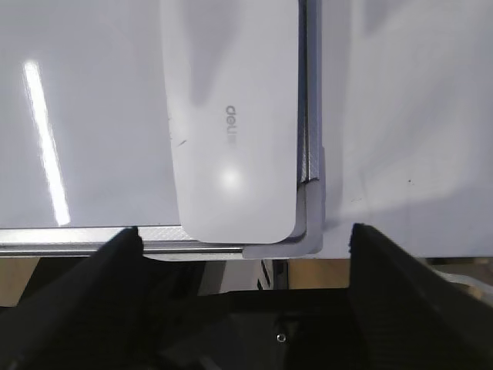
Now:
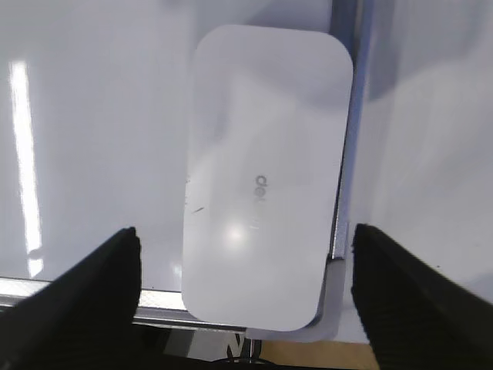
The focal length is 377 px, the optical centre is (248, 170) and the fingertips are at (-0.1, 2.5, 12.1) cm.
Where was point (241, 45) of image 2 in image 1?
out of view
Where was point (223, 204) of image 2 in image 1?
[201, 135]
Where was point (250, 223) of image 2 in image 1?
[227, 151]
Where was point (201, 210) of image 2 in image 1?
[184, 143]
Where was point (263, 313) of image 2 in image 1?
[250, 228]
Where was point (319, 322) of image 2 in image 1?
[304, 238]
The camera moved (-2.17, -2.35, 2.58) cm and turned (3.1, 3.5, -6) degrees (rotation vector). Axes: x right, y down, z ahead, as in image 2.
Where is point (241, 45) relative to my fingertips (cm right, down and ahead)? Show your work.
Match in image 1: out of view, so can't triangulate
Depth by eye ≈ 15.0 cm
Right of the camera = (x - centre x) · depth / focal length = (241 - 248) · 15.0 / 377 = -0.3 cm
Down from the camera = (y - centre y) · depth / focal length = (45 - 170) · 15.0 / 377 = -5.0 cm
Offset = (right, down, depth) - fingertips = (-0.3, -5.0, 15.0) - (-0.1, 2.5, 12.1) = (-0.2, -7.5, 2.9) cm
Is that point where the fingertips would close? no
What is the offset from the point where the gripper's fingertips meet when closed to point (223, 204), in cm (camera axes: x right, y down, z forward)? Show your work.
Match in image 1: (201, 135)
Lens distortion: small
Without the rotation = (201, 135) rotated by (-3.1, -3.5, 6) degrees = (181, 149)
Disparity in y = 149 - 204 = -55 px
Pixels from centre = 149 - 170 = -21 px
Depth = (focal length · move down - pixels from centre · move ahead) / disparity = (377 · (-2.35) - (-21) · 2.58) / (-55) = (-885.95 - (-54.18)) / (-55) = -831.77 / (-55) = 15.1 cm
Right of the camera = (x - centre x) · depth / focal length = (223 - 248) · 15.1 / 377 = -1.0 cm
Down from the camera = (y - centre y) · depth / focal length = (204 - 170) · 15.1 / 377 = 1.4 cm
Offset = (right, down, depth) - fingertips = (-1.0, 1.4, 15.1) - (-0.1, 2.5, 12.1) = (-0.9, -1.1, 3.0) cm
Is that point where the fingertips would close? no
